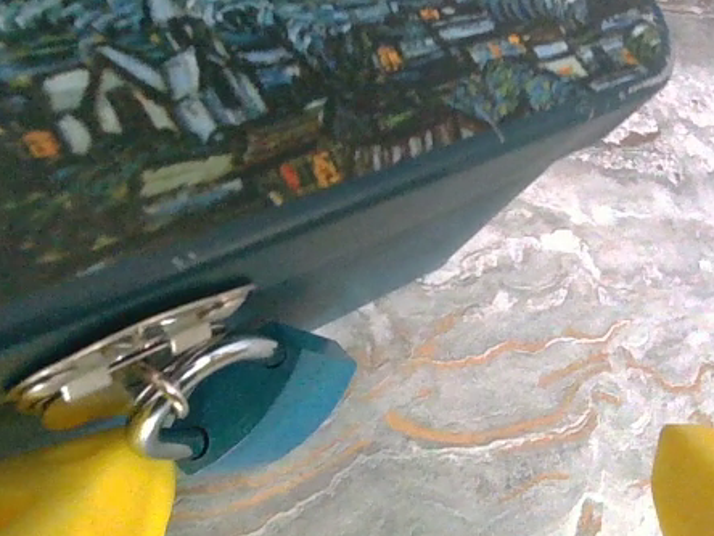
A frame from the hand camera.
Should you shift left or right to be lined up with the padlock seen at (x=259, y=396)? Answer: left
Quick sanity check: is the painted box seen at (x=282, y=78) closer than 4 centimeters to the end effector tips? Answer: no
